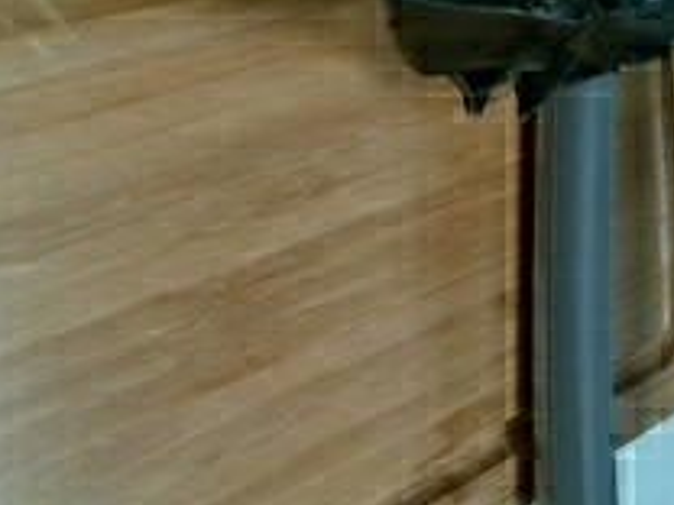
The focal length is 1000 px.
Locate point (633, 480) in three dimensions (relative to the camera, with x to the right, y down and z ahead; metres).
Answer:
(0.088, 0.068, 0.296)

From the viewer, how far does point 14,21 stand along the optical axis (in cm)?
16.8

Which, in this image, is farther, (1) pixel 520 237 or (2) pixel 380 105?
(1) pixel 520 237

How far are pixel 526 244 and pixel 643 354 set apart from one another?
5.4cm

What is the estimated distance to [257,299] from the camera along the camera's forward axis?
19.8cm

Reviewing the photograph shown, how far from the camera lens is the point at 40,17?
0.170 metres

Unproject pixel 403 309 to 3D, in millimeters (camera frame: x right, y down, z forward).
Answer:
(15, 12, 219)

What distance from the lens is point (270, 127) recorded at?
0.645 ft

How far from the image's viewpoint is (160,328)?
0.615 ft

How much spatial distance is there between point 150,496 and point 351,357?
5.1 centimetres

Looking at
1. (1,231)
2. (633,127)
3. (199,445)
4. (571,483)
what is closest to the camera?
(1,231)

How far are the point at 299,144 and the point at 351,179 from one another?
0.015 meters

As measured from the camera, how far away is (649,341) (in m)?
0.267

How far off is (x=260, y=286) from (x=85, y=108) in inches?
1.92

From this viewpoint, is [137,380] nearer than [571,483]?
Yes

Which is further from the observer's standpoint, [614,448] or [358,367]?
[614,448]

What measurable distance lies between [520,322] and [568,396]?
21 mm

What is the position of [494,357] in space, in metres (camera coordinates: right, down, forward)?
(0.037, 0.025, 0.235)

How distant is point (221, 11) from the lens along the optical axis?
0.189 m

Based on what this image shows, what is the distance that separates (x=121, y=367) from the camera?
184 mm

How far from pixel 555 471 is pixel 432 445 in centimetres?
3.0

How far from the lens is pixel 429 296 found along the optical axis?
22.2cm

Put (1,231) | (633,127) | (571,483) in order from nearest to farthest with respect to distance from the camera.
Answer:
(1,231)
(571,483)
(633,127)
